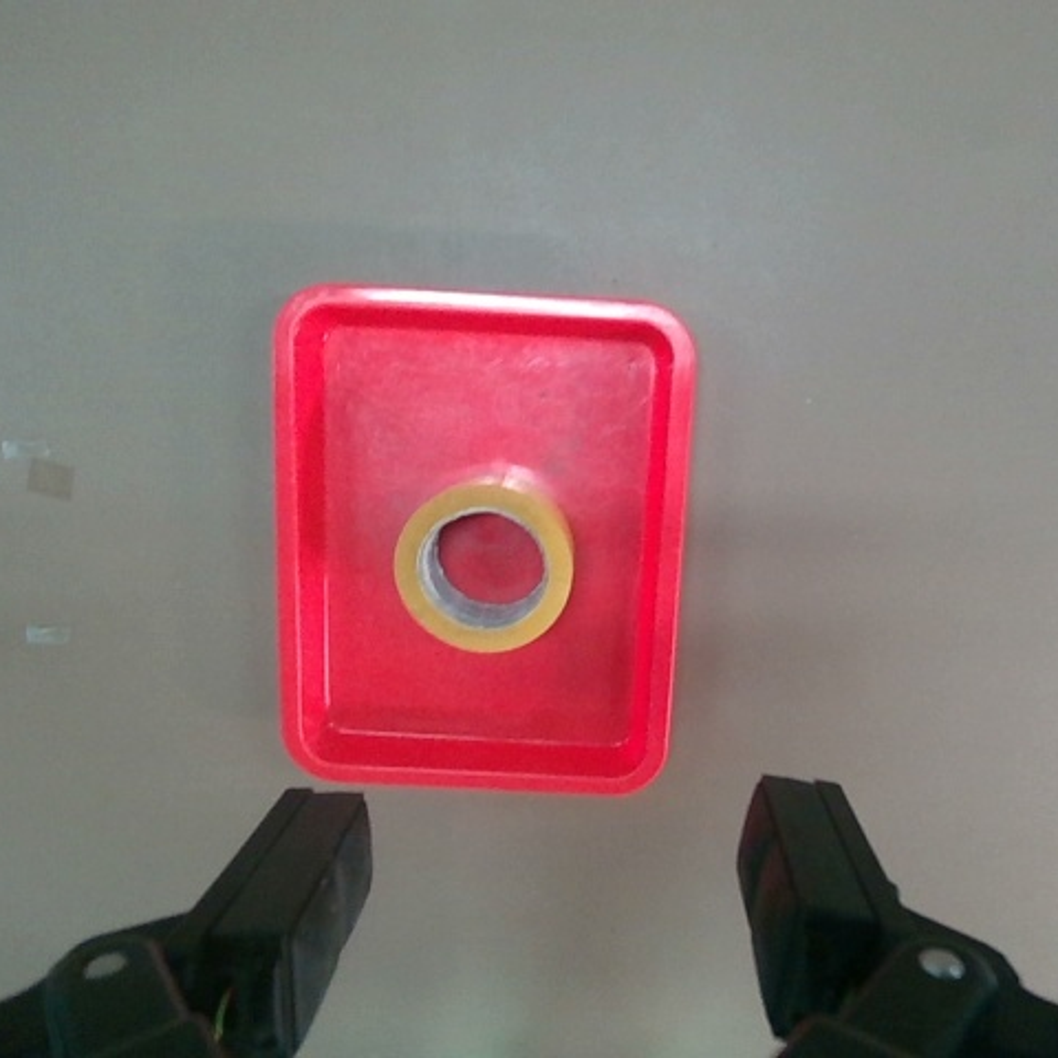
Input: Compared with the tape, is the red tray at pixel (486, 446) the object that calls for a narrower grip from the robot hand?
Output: no
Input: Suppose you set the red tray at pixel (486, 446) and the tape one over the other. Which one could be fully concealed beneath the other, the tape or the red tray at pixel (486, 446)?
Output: the tape
